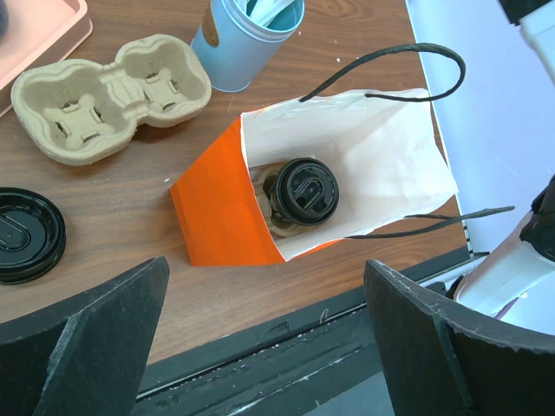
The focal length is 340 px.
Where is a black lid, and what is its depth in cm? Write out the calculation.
Pixel: (31, 221)
Edge pixels: (32, 192), (32, 279)
Span in pixels = 279 − 192 = 87 px
Physical span ≈ 8.9 cm
Distance from the camera = focal length × physical span ÷ span in pixels = 340 × 8.9 ÷ 87 = 34.8 cm
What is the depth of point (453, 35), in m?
0.806
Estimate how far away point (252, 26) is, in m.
0.396
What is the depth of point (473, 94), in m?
0.788
